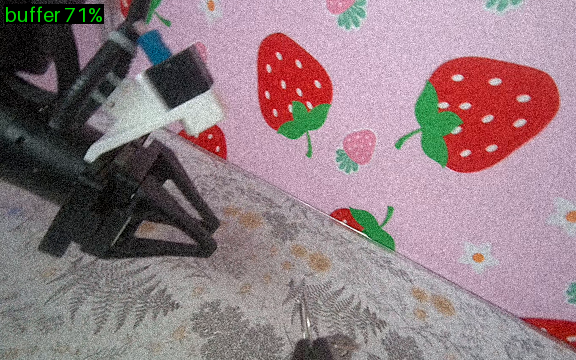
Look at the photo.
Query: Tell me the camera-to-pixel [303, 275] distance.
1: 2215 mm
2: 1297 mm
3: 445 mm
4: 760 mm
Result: 3
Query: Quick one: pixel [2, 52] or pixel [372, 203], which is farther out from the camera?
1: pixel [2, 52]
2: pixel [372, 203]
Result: 2
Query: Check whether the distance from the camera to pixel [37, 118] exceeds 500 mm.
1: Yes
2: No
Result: 2
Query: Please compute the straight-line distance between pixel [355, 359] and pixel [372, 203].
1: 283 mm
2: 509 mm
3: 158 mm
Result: 1
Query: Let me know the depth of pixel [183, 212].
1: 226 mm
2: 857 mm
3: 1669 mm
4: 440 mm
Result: 1
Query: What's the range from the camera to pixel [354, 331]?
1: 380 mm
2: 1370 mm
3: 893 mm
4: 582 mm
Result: 1
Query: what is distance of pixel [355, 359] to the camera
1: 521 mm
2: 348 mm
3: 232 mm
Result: 2
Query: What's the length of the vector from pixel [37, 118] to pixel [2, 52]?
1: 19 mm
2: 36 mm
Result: 2
